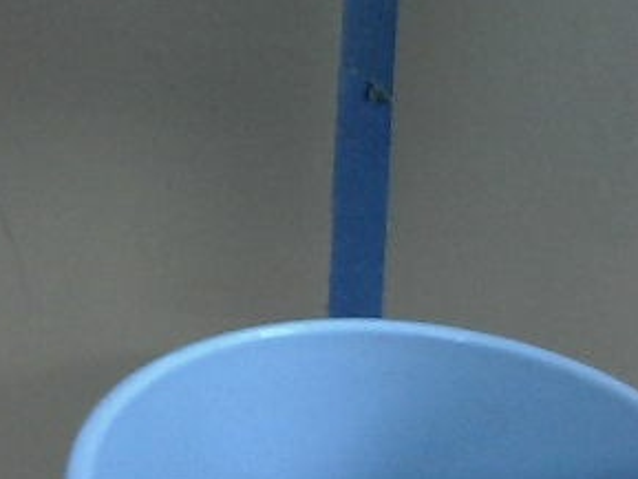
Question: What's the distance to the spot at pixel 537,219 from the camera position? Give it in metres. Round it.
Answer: Around 0.19 metres.

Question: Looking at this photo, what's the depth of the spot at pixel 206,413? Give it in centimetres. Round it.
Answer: Around 16 centimetres.

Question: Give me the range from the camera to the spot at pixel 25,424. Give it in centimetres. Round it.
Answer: Around 18 centimetres.

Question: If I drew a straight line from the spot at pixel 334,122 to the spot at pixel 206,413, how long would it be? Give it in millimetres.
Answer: Around 59 millimetres.

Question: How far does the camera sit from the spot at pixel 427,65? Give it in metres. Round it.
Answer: Around 0.19 metres.

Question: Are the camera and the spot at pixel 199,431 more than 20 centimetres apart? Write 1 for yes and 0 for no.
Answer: 0

